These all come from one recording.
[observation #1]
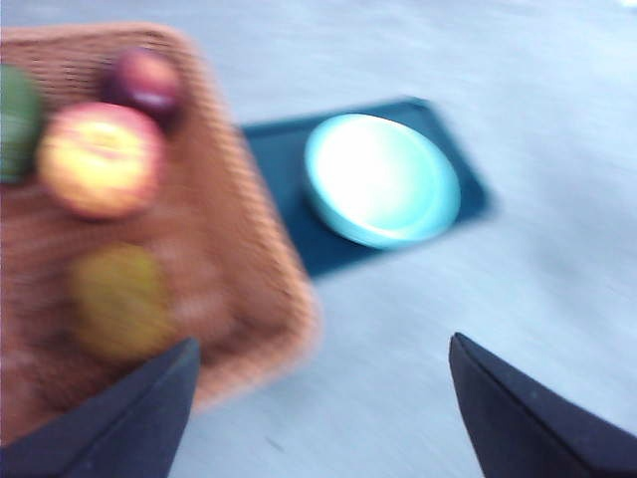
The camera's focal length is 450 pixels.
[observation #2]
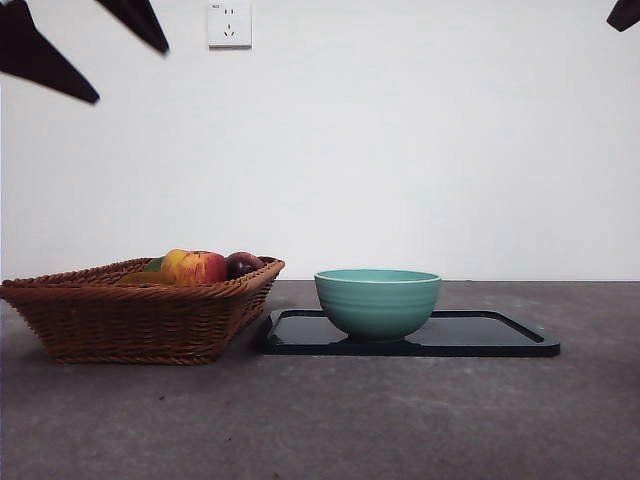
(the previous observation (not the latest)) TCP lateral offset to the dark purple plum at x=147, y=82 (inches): 5.0 to the left
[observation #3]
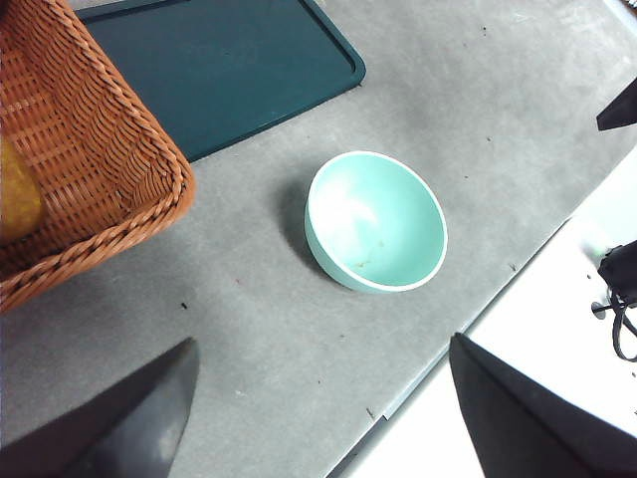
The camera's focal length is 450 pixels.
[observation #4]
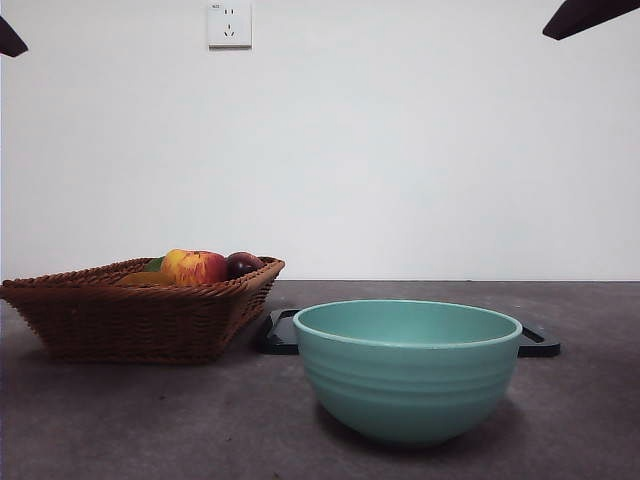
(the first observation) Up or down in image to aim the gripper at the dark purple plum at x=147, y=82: up
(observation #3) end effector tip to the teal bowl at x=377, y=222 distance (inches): 11.6
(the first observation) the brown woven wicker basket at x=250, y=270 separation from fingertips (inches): 7.9
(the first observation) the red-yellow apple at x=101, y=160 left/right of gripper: left
